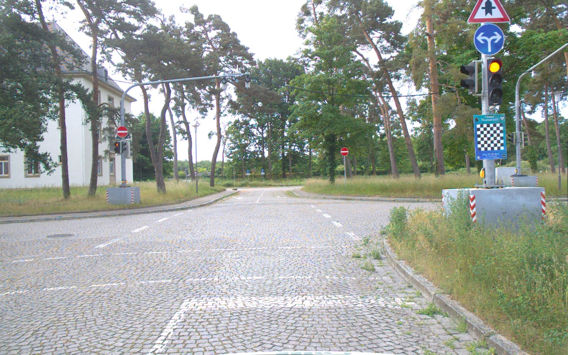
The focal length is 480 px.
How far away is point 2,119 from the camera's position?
819 inches

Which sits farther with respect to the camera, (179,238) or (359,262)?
(179,238)

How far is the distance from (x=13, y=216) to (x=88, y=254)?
43.9 feet

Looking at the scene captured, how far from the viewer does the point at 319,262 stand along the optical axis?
8505 mm

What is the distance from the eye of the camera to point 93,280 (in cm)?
759

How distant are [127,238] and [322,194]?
83.9 ft

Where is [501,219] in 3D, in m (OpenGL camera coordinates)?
(3.37, -0.68, -7.55)

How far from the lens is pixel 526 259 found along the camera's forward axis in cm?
542

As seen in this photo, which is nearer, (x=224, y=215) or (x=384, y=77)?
(x=224, y=215)

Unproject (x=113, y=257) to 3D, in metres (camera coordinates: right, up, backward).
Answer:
(-3.60, -1.61, -9.80)

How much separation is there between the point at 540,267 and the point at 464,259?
1.17m

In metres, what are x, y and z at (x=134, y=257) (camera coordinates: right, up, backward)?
(-3.11, -1.59, -9.64)

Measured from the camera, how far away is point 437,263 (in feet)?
22.4

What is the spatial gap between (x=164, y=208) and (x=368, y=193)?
13906mm

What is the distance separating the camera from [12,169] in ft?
159

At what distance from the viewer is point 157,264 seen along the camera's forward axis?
8667 millimetres

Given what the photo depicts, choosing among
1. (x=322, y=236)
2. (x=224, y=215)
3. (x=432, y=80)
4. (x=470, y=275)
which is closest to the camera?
(x=470, y=275)

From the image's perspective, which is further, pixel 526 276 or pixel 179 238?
pixel 179 238

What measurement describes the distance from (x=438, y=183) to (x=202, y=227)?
18.5 metres

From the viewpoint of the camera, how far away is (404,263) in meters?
7.71

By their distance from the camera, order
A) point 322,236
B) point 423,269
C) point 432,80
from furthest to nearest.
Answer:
1. point 432,80
2. point 322,236
3. point 423,269

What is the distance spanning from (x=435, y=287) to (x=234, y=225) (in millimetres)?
9516

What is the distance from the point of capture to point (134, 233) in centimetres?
1392
